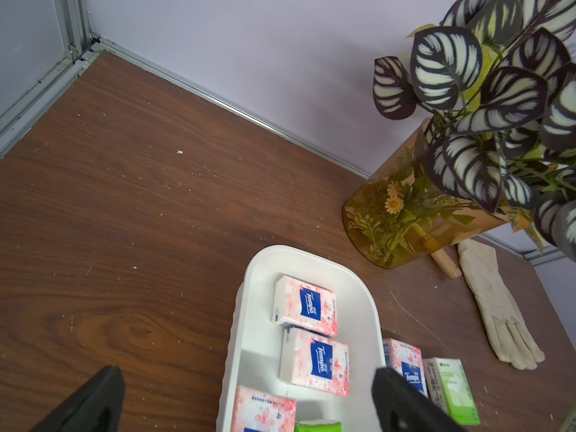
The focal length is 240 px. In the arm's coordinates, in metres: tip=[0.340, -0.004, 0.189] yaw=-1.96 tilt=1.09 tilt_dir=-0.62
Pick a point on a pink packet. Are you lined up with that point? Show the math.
Pink packet: pixel (266, 413)
Where the gripper would land if it went straight down: (181, 390)
Error right in the image ≈ 0.063 m
Error up in the image ≈ -0.015 m
Image right, in the arm's axes = (cos(yaw), sin(yaw)) = (cos(-1.96), sin(-1.96)) = (-0.379, -0.925)
Image up, in the arm's axes = (-sin(yaw), cos(yaw)) = (0.925, -0.379)
Move = error right × image right + error up × image up = 0.063 × (-0.379, -0.925) + (-0.015) × (0.925, -0.379) = (-0.038, -0.053) m
New position = tip + move = (0.340, -0.004) + (-0.038, -0.053) = (0.302, -0.057) m
Distance to move = √((-0.038)² + (-0.053)²) = 0.065 m
Lined up (within 0.02 m)? 0.065 ≥ 0.02, so no
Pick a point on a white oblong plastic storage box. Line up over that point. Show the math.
White oblong plastic storage box: pixel (254, 351)
Where the gripper would land if it went straight down: (181, 390)
Error right in the image ≈ 0.073 m
Error up in the image ≈ 0.035 m
Image right, in the arm's axes = (cos(yaw), sin(yaw)) = (cos(-1.96), sin(-1.96)) = (-0.379, -0.925)
Image up, in the arm's axes = (-sin(yaw), cos(yaw)) = (0.925, -0.379)
Move = error right × image right + error up × image up = 0.073 × (-0.379, -0.925) + 0.035 × (0.925, -0.379) = (0.005, -0.081) m
New position = tip + move = (0.340, -0.004) + (0.005, -0.081) = (0.345, -0.085) m
Distance to move = √(0.005² + (-0.081)²) = 0.081 m
Lined up already (within 0.02 m)? 0.081 ≥ 0.02, so no
